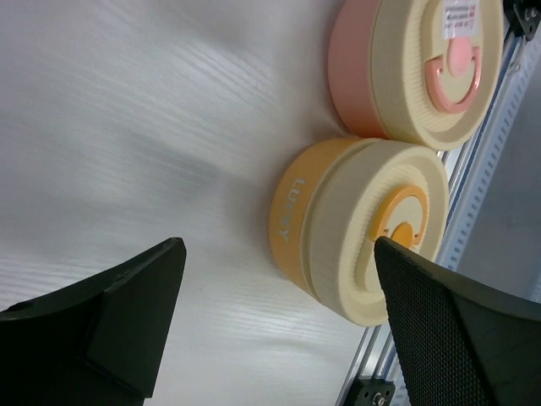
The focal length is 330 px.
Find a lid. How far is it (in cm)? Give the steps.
Pixel: (390, 192)
Edges: (335, 310), (417, 146)
Size in pixels = sqrt((417 - 335)^2 + (310 - 146)^2) = 183 px
Physical size: about 10.6 cm
Depth = focal length * physical size / size in pixels = 330 * 10.6 / 183 = 19.1 cm
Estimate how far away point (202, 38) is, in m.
0.173
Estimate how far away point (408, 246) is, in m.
0.208
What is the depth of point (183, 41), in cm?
16.7
